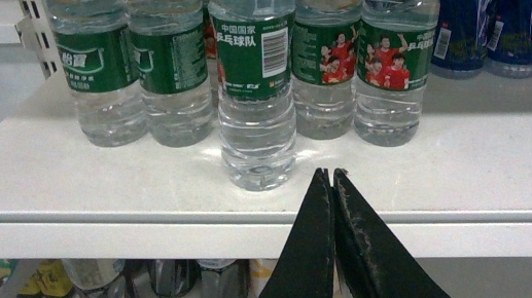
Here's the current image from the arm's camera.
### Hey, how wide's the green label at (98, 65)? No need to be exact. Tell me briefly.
That'd be about 57 millimetres.

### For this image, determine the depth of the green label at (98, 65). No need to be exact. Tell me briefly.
Its depth is about 339 millimetres.

